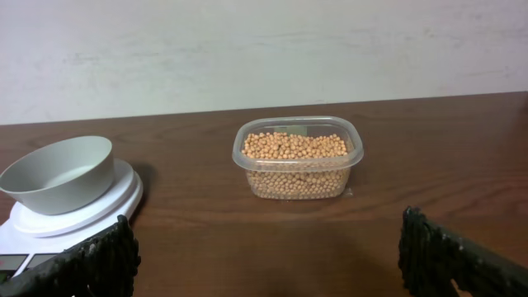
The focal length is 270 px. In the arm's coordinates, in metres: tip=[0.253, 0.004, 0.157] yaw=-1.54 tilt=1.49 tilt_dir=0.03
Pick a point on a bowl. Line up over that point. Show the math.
Bowl: at (63, 169)
Going straight down, the gripper lands: below the image
Gap right in the image ≈ -0.286 m
Gap up in the image ≈ 0.240 m
Image right, in the arm's axes = (cos(yaw), sin(yaw)) = (cos(-1.54), sin(-1.54)) = (0.031, -1.000)
Image up, in the arm's axes = (-sin(yaw), cos(yaw)) = (1.000, 0.031)
Move = gap right * image right + gap up * image up = -0.286 * (0.031, -1.000) + 0.240 * (1.000, 0.031) = (0.231, 0.293) m
Goal = tip + move = (0.253, 0.004) + (0.231, 0.293) = (0.484, 0.297) m
Distance to move = sqrt(0.231^2 + 0.293^2) = 0.373 m
Lined up to begin with (within 0.02 m)? 0.373 >= 0.02, so no
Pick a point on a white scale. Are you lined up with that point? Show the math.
White scale: at (37, 235)
Going straight down, the gripper lands: below the image
Gap right in the image ≈ -0.263 m
Gap up in the image ≈ 0.144 m
Image right, in the arm's axes = (cos(yaw), sin(yaw)) = (cos(-1.54), sin(-1.54)) = (0.031, -1.000)
Image up, in the arm's axes = (-sin(yaw), cos(yaw)) = (1.000, 0.031)
Move = gap right * image right + gap up * image up = -0.263 * (0.031, -1.000) + 0.144 * (1.000, 0.031) = (0.136, 0.267) m
Goal = tip + move = (0.253, 0.004) + (0.136, 0.267) = (0.389, 0.271) m
Distance to move = sqrt(0.136^2 + 0.267^2) = 0.300 m
Lined up (within 0.02 m)? 0.300 >= 0.02, so no
